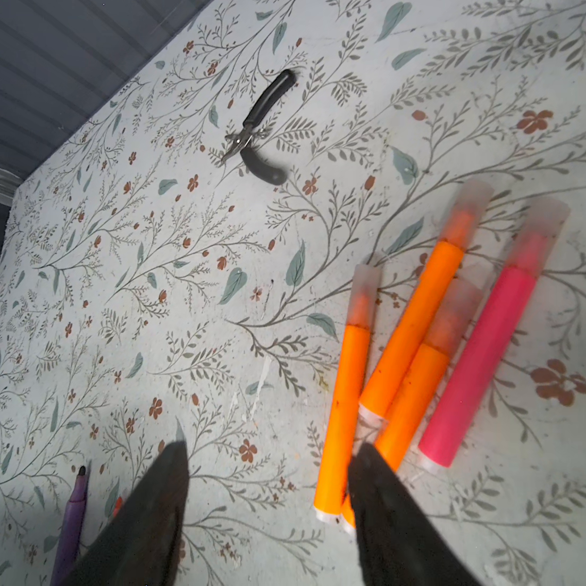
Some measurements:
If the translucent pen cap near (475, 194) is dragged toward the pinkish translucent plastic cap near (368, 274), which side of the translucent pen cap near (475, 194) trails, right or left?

Right.

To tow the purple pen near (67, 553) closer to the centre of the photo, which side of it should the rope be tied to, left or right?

Right.

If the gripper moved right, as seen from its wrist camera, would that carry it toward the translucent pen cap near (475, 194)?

Yes.

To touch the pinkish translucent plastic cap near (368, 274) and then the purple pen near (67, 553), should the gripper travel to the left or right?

Left.

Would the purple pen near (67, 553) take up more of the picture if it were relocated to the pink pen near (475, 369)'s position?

Yes.

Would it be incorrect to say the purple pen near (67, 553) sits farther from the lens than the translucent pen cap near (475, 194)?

No.

